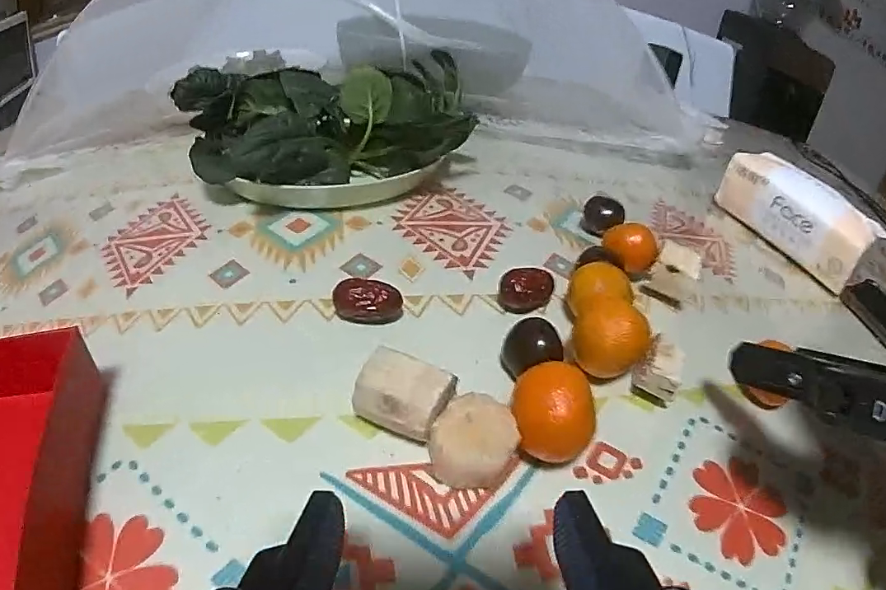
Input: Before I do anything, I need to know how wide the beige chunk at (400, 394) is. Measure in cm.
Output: 3.2 centimeters
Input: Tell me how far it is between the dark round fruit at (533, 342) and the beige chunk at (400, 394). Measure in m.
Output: 0.062 meters
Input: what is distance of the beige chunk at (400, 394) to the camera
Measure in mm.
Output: 173 millimeters
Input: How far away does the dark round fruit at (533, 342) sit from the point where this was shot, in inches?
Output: 8.0 inches
